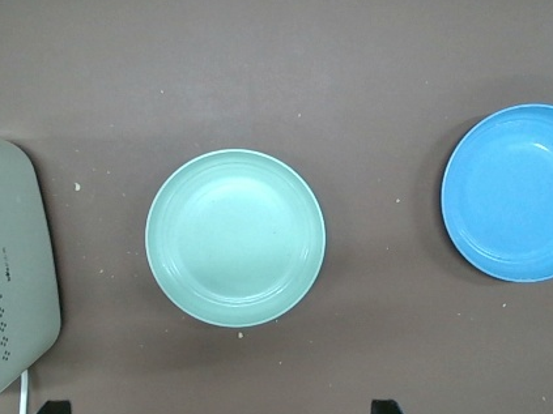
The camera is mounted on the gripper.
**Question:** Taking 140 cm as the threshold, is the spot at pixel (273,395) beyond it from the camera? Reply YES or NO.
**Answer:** NO

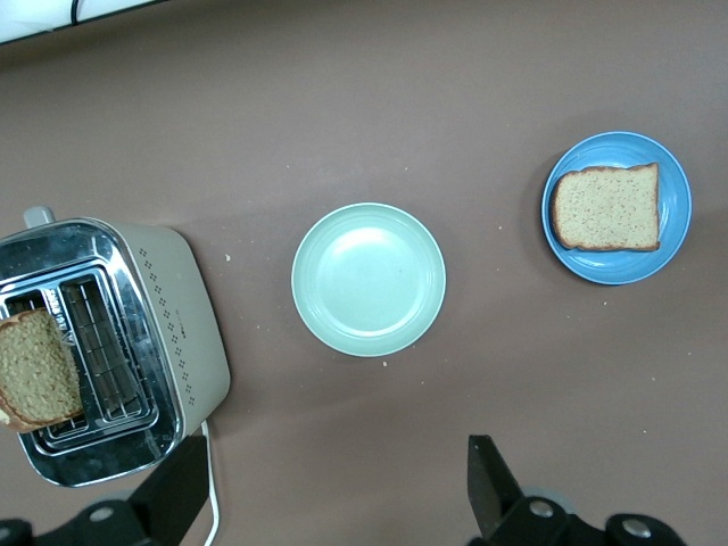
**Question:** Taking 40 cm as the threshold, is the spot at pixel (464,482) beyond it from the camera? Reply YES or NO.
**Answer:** YES

